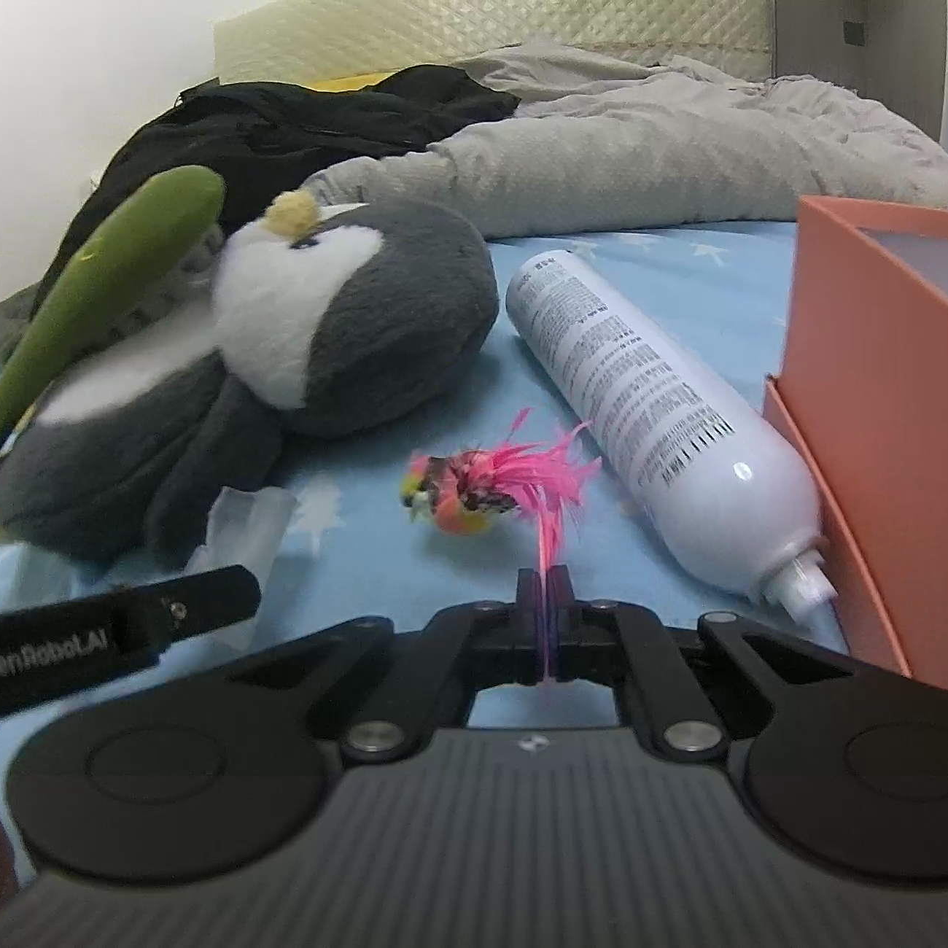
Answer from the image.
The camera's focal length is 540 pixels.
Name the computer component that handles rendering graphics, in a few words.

The graphics processing unit (GPU)

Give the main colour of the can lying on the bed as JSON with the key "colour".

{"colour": "white"}

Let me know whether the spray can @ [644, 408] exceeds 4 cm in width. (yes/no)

yes

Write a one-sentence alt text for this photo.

A robotic gripper reaches over a bed strewn with a plush toy, a spray can, a box and a small feathery object.

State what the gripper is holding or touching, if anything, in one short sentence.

The gripper is holding the thin pink strand of a small, colourful feathery object.

